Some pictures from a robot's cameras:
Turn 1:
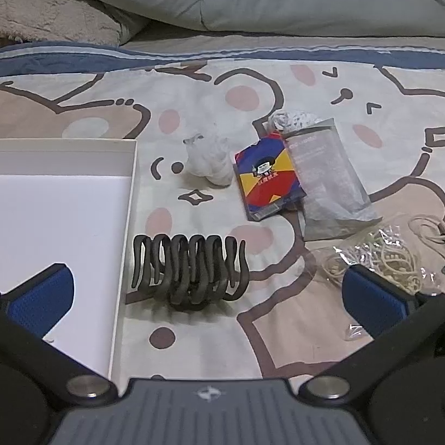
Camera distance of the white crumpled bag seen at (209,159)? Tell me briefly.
It's 17.1 inches away.
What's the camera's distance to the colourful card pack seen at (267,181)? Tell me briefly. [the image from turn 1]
Depth: 16.6 inches.
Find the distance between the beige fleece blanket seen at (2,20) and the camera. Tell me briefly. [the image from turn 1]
Its depth is about 23.5 inches.
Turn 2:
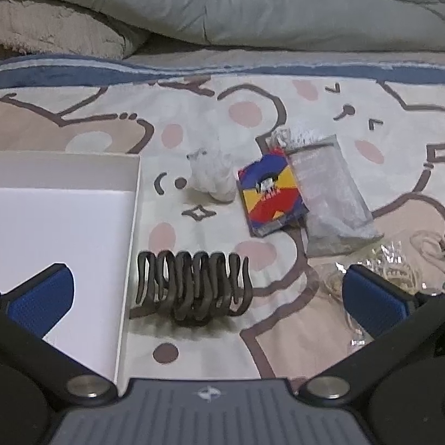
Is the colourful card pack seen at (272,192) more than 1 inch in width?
yes
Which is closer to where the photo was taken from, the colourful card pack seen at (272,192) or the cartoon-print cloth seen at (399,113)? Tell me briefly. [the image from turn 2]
The colourful card pack, it seems.
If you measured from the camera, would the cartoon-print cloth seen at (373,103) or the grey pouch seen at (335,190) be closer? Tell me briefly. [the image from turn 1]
The grey pouch is closer.
